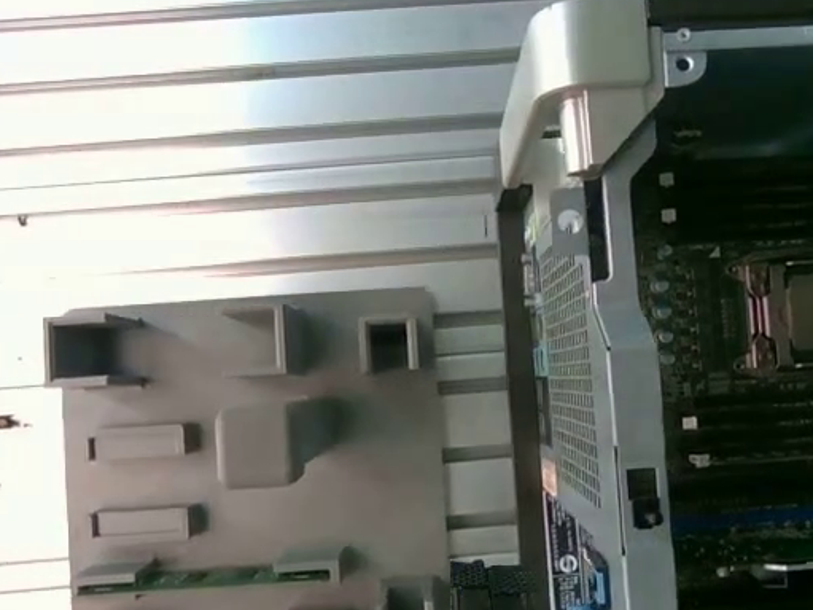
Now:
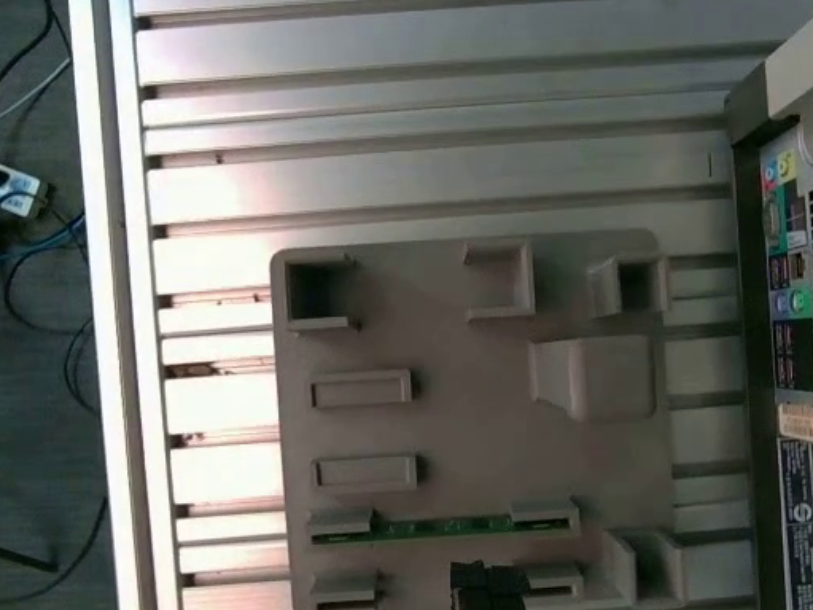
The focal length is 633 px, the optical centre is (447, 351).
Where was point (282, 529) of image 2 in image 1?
[67, 579]
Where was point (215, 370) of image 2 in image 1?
[15, 422]
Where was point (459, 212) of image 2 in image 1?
[244, 273]
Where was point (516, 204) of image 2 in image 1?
[298, 265]
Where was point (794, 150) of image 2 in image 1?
[534, 216]
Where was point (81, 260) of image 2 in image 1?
hidden
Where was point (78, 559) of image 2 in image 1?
hidden
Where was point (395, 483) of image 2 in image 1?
[169, 534]
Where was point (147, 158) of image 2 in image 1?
out of view
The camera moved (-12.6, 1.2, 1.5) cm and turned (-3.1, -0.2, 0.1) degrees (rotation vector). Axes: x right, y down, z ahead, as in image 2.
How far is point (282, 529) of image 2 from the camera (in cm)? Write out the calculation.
Match in image 1: (67, 579)
Lens distortion: small
Without the rotation = (67, 579) rotated by (3.1, 0.2, -0.1) degrees = (77, 541)
Parallax in x = 77 - 282 = -205 px
Pixels from centre = 77 - 447 = -370 px
Depth = (focal length * move right - pixels from centre * move ahead) / parallax = (633 * (-12.6) - (-370) * 1.5) / (-205) = (-7975.8 - (-555)) / (-205) = -7420.8 / (-205) = 36.2 cm
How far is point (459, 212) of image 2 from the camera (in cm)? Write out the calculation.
Match in image 1: (244, 273)
Lens distortion: small
Without the rotation = (244, 273) rotated by (3.1, 0.2, -0.1) degrees = (245, 238)
Parallax in x = 245 - 459 = -214 px
Pixels from centre = 245 - 447 = -202 px
Depth = (focal length * move right - pixels from centre * move ahead) / parallax = (633 * (-12.6) - (-202) * 1.5) / (-214) = (-7975.8 - (-303)) / (-214) = -7672.8 / (-214) = 35.9 cm
